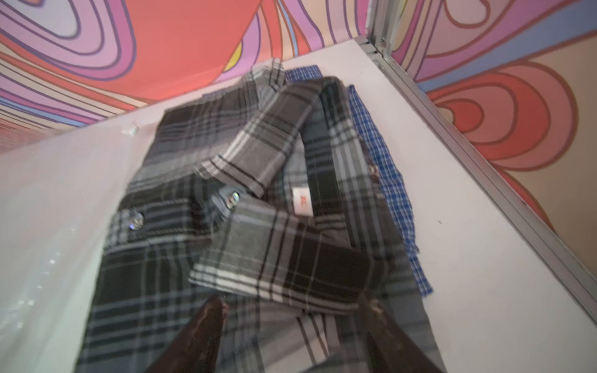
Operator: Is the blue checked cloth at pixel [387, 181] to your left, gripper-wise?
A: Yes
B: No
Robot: B: No
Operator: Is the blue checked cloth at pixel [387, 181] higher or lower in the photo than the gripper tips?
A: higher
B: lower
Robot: A: higher
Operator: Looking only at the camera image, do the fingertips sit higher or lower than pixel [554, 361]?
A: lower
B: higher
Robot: B: higher
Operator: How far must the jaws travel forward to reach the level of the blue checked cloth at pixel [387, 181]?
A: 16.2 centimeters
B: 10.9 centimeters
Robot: B: 10.9 centimeters
